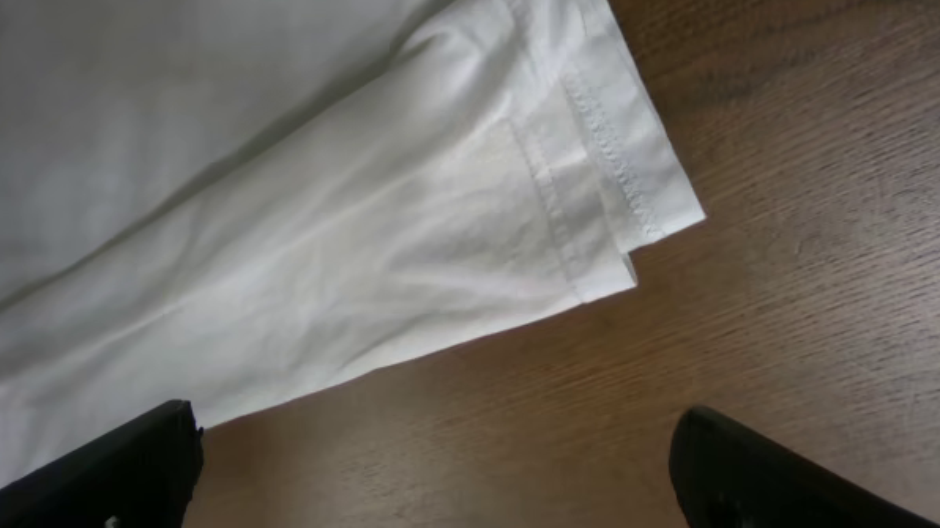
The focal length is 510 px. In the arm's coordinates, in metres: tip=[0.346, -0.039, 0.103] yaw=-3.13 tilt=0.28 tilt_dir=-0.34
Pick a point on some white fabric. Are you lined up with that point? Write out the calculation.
White fabric: at (420, 223)
Going straight down, the gripper lands at: (512, 242)
Error right in the image: about -0.037 m
Error up in the image: about 0.004 m
Image right, in the arm's axes = (cos(yaw), sin(yaw)) = (cos(-3.13), sin(-3.13)) = (-1.000, -0.012)
Image up, in the arm's axes = (-sin(yaw), cos(yaw)) = (0.012, -1.000)
Move = error right * image right + error up * image up = -0.037 * (-1.000, -0.012) + 0.004 * (0.012, -1.000) = (0.037, -0.004) m
Target = tip + move = (0.346, -0.039) + (0.037, -0.004) = (0.383, -0.043) m
Length of the move = sqrt(0.037^2 + (-0.004)^2) = 0.037 m
Lined up (within 0.02 m)? 0.037 >= 0.02, so no
